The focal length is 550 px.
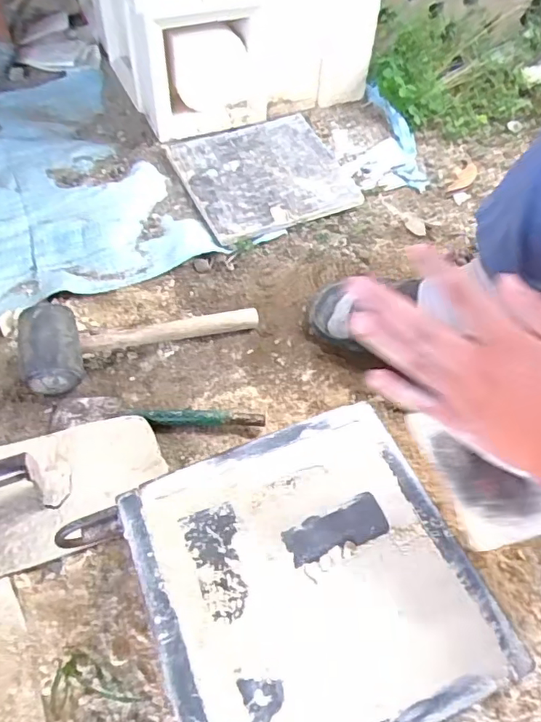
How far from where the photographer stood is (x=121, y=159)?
89.8 cm

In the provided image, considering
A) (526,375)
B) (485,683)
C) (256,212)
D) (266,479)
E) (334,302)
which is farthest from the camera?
(256,212)

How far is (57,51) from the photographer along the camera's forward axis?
1054mm

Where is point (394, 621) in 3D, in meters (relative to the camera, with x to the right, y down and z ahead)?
(0.091, 0.190, 0.405)

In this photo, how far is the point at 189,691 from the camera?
1.228ft

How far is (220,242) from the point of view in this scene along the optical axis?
0.813 m

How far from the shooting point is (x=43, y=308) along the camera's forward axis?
64.2 cm

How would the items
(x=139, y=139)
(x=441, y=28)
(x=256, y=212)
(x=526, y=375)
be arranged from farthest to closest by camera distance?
(x=441, y=28) → (x=139, y=139) → (x=256, y=212) → (x=526, y=375)

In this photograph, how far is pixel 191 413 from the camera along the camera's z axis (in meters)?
0.627

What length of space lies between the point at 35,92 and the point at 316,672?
3.470ft

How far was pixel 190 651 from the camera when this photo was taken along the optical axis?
389mm

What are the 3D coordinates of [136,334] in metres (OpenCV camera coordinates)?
(-0.164, -0.032, 0.677)

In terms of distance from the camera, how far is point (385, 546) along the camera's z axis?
43.5cm

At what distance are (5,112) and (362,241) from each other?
670 mm

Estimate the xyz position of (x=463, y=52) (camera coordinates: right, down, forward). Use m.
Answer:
(0.382, -0.611, 1.097)

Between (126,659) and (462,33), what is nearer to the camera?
(126,659)

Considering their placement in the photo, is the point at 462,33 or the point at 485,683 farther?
the point at 462,33

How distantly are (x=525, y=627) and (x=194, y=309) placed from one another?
51.7 cm

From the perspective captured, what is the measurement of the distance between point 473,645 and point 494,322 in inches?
9.13

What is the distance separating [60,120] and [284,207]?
1.481 ft

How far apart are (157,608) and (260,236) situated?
55.9cm

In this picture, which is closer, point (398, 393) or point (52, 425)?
point (398, 393)

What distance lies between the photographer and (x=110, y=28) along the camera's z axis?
0.966 metres
